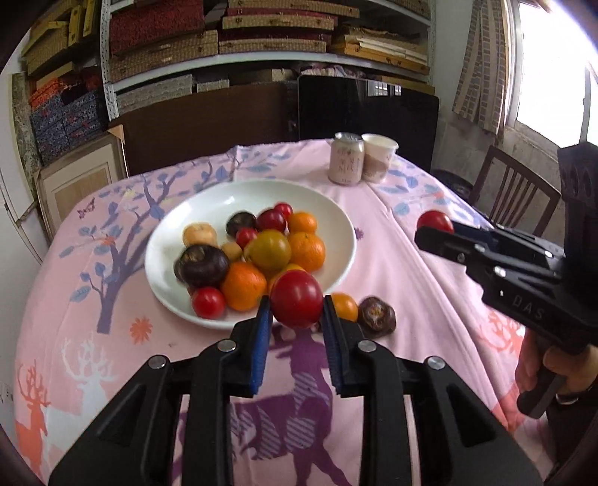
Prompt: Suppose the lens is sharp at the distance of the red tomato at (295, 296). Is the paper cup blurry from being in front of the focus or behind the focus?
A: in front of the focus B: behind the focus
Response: B

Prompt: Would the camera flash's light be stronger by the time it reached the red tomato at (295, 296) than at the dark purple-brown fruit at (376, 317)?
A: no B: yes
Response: B

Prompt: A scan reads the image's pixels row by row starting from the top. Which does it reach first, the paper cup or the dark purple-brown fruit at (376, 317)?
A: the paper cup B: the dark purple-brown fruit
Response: A

